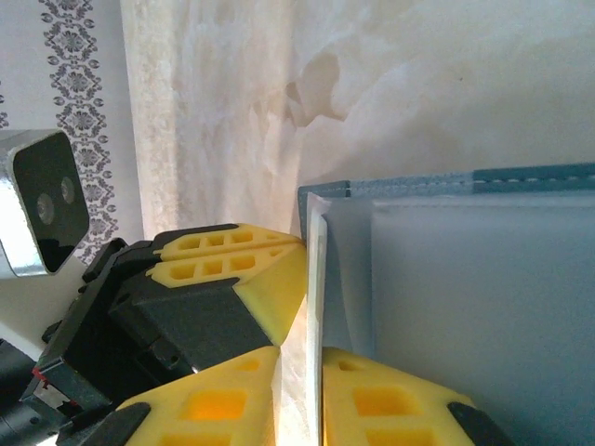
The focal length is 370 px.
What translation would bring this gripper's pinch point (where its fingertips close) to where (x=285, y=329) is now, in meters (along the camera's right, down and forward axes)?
(-0.005, 0.004, 0.048)

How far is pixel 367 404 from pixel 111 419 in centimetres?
4.6

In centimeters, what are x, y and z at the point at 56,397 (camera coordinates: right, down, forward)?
(-7.7, 5.4, 11.5)

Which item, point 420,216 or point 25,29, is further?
point 25,29

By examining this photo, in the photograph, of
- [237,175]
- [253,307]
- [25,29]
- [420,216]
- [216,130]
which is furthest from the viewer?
[25,29]

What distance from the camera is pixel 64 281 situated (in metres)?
0.160

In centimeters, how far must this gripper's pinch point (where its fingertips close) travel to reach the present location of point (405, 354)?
3.3

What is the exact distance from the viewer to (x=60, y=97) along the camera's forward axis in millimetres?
570

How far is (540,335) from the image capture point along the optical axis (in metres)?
0.076

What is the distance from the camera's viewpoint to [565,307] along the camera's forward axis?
0.072 meters

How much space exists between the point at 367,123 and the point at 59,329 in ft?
0.430

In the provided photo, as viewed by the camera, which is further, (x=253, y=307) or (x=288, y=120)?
(x=288, y=120)

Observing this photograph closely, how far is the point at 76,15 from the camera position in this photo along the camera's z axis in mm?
562

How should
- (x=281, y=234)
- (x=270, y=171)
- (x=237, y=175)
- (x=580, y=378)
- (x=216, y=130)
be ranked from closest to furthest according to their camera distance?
(x=580, y=378)
(x=281, y=234)
(x=270, y=171)
(x=237, y=175)
(x=216, y=130)

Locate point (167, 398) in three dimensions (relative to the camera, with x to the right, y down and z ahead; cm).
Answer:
(-2.3, 3.1, 6.5)

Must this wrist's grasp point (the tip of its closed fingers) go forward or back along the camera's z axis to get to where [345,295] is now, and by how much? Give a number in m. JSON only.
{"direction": "forward", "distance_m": 0.038}

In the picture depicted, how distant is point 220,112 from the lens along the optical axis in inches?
9.55

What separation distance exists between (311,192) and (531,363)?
101 mm

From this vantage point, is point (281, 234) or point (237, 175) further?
point (237, 175)

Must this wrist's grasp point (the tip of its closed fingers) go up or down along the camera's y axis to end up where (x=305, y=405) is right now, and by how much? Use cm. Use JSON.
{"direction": "down", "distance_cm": 5.9}

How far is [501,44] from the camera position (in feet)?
0.275

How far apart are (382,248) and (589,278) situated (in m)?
0.054

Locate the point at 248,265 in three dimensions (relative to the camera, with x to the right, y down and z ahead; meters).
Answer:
(-0.020, 0.015, 0.148)

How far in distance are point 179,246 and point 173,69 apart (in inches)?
9.25

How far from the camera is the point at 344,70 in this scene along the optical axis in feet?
0.434

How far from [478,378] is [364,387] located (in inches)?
1.40

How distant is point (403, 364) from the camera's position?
0.106 m
